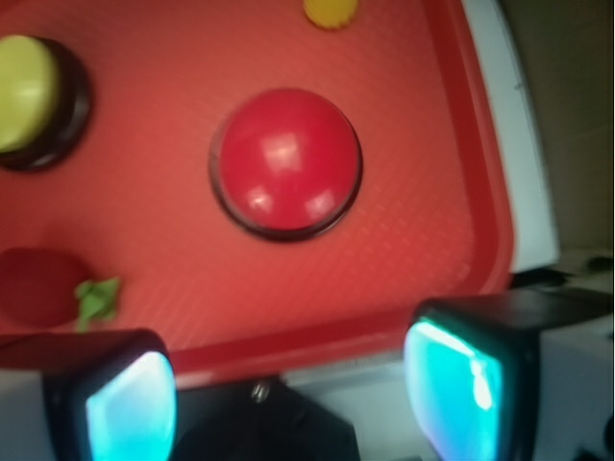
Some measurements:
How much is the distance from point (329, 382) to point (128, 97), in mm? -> About 215 mm
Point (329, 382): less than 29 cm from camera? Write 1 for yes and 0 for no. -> 1
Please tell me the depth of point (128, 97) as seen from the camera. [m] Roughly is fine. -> About 0.19 m
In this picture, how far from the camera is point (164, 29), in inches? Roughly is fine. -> About 7 in
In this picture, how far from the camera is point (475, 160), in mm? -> About 183 mm
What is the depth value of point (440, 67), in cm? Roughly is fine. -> About 19 cm
